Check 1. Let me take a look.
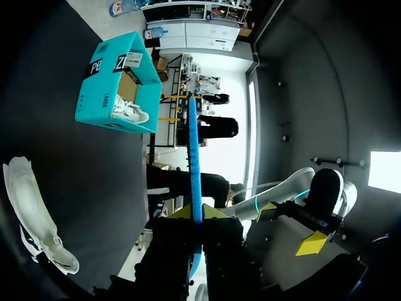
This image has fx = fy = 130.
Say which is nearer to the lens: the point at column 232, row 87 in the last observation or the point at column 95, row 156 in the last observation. The point at column 95, row 156 in the last observation
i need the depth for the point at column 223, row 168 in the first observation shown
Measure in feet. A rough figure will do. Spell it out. Eleven feet
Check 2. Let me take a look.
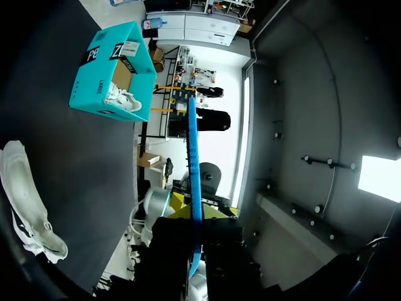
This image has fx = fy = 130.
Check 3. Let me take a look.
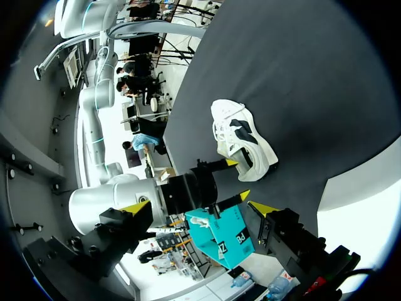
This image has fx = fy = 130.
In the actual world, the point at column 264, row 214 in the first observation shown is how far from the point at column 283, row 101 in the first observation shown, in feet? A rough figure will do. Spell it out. Twelve feet
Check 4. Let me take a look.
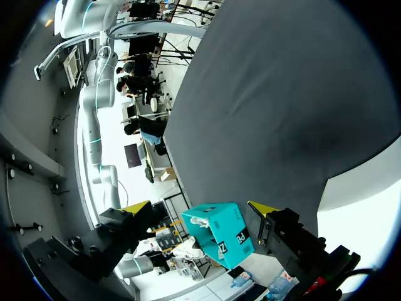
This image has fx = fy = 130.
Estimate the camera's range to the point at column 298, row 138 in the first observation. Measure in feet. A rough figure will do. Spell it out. Seven feet
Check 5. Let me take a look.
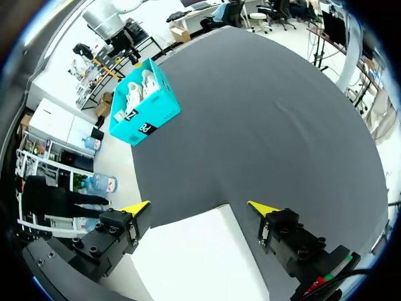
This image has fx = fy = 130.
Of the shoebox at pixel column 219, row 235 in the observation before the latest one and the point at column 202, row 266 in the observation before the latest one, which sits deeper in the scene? The point at column 202, row 266 in the observation before the latest one
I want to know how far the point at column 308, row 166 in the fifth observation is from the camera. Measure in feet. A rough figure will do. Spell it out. One foot
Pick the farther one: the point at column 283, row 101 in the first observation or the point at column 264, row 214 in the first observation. The point at column 283, row 101 in the first observation
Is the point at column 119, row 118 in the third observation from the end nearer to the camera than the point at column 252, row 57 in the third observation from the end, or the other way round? The point at column 252, row 57 in the third observation from the end
